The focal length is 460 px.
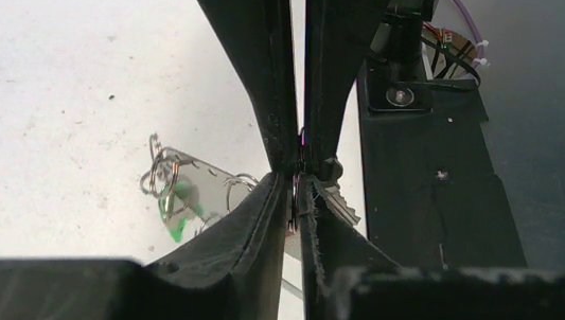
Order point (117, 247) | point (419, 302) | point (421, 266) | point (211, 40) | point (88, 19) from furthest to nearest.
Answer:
point (88, 19), point (211, 40), point (117, 247), point (421, 266), point (419, 302)

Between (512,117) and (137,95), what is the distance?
42.7cm

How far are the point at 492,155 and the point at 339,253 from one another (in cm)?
42.2

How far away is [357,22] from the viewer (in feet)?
0.338

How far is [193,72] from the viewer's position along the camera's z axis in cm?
56.4

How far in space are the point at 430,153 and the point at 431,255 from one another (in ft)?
0.368

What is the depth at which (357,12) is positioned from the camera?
10.1 cm

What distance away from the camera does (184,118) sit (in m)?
0.520

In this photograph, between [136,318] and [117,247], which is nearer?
[136,318]

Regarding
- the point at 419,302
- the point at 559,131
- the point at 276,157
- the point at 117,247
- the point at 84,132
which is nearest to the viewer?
the point at 419,302

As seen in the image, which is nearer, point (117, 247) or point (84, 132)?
point (117, 247)

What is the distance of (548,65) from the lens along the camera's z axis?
0.524 m

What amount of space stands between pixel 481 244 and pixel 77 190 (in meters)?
0.390

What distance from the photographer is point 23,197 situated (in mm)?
474

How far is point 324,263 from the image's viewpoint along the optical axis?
0.078 metres

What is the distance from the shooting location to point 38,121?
53.5cm

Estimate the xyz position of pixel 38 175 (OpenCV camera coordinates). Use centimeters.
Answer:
(-25.2, 1.5, 48.9)

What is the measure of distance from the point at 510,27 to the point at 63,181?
561mm

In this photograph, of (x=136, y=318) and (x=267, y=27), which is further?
(x=267, y=27)

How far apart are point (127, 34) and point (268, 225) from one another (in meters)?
0.578

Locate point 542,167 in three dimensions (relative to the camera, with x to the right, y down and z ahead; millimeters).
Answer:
(258, 8, 441)

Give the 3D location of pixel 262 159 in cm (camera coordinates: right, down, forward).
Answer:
(-2.0, -0.1, 47.7)

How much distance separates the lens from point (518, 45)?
54.7 cm
